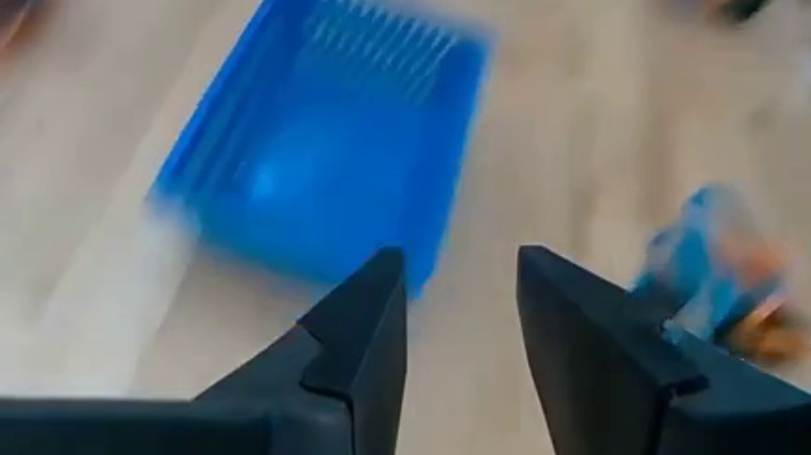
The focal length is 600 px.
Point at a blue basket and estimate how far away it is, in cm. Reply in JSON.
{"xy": [309, 175], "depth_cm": 31.0}
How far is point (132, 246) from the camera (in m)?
0.269
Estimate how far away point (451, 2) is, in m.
0.409
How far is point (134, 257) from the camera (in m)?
0.267
